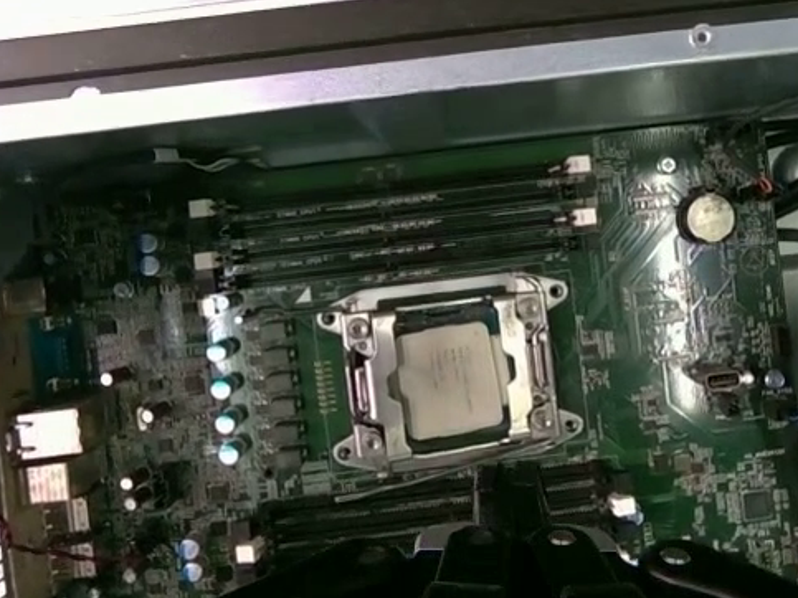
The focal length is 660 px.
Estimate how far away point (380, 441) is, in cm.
26.4
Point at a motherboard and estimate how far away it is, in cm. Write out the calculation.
Location: (289, 359)
Edge pixels: (35, 404), (789, 346)
Span in pixels = √((789 − 35)² + (404 − 346)²) = 756 px
Actual span ≈ 30.1 cm
Distance = focal length × actual span / span in pixels = 660 × 30.1 / 756 = 26.3 cm
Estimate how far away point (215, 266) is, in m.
0.254
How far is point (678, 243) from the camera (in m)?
0.275
